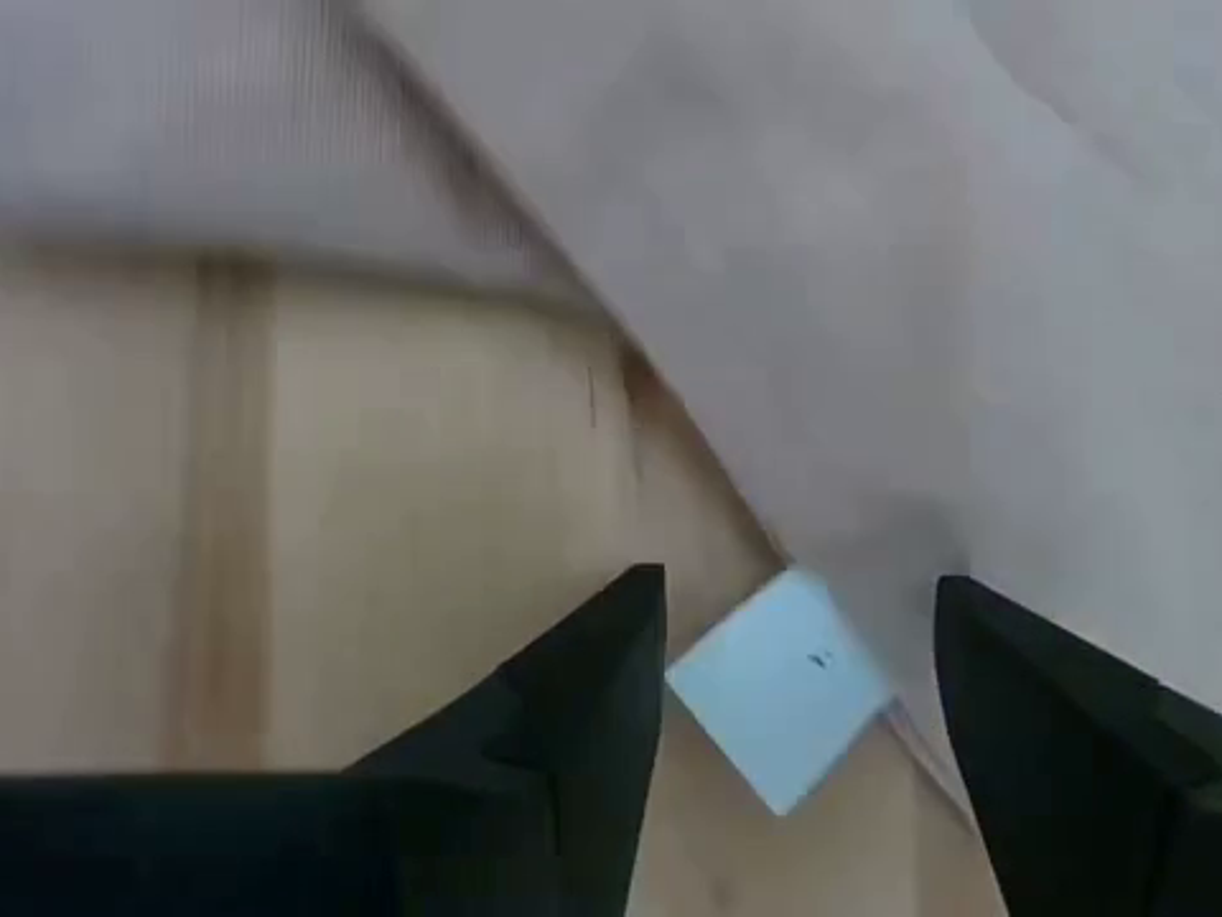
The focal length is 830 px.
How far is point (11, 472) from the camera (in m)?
0.092
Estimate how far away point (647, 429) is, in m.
0.116
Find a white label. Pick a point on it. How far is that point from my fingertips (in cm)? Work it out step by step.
Where the fingertips would meet: pixel (806, 603), depth ≈ 10.9 cm
White label: pixel (775, 694), depth ≈ 11.5 cm
Ahead = object depth − fingertip depth = 11.5 − 10.9 = 0.6 cm
Right of the fingertips ≈ -0.4 cm
Down from the fingertips ≈ 1.4 cm
Straight-line distance = √(ahead² + right² + down²) = √(0.6² + (-0.4)² + 1.4²) = 1.6 cm
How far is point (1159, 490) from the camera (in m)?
0.138
